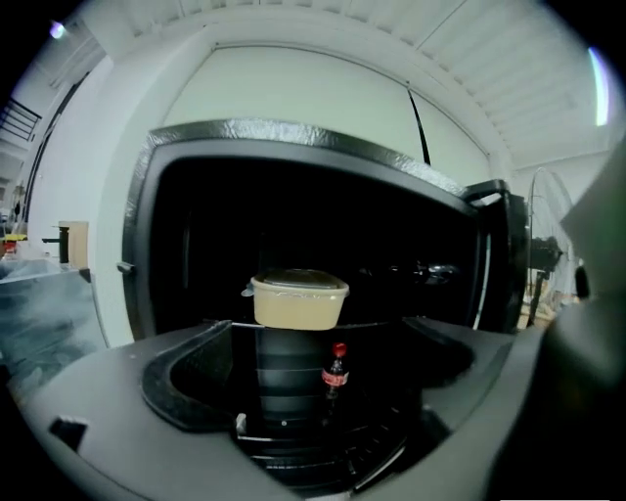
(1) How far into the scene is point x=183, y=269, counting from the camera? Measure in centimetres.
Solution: Roughly 10.4cm.
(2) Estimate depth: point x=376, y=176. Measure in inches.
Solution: Maybe 3.7in.
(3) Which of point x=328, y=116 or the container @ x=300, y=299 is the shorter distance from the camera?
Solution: The container @ x=300, y=299 is nearer the lens.
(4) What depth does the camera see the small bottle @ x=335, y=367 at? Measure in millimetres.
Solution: The depth is 263mm.
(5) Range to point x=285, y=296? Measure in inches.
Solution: 5.3in, roughly.
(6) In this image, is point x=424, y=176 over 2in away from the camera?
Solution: yes
